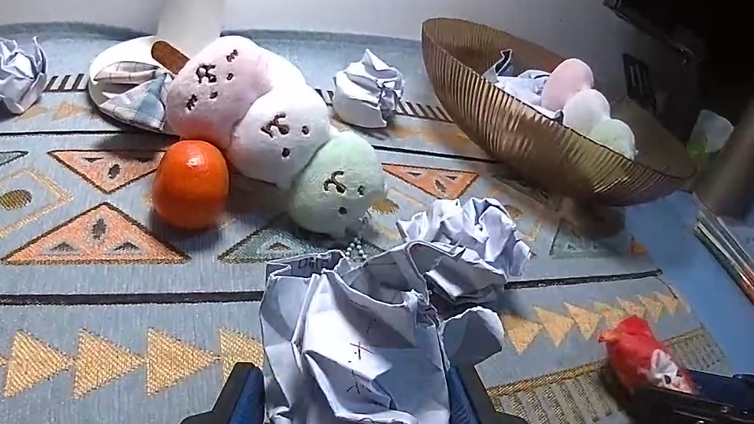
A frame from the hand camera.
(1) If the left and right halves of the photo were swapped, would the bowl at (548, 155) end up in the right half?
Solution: no
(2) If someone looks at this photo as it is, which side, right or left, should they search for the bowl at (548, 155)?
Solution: right
